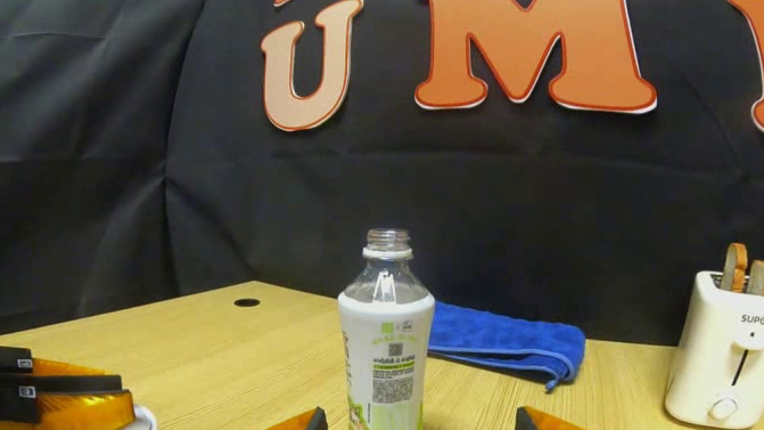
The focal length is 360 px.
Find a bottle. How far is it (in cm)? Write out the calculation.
Position in the image: (386, 303)
Opposite edges: (345, 357), (426, 357)
Apparent size = 426 − 345 = 81 px
Real size ≈ 4.9 cm
Distance = focal length × real size / apparent size = 360 × 4.9 / 81 = 21.8 cm
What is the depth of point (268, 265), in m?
0.796
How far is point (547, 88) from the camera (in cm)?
42.4
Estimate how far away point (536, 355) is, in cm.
42.0
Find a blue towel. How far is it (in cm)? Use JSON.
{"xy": [483, 338], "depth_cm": 48.1}
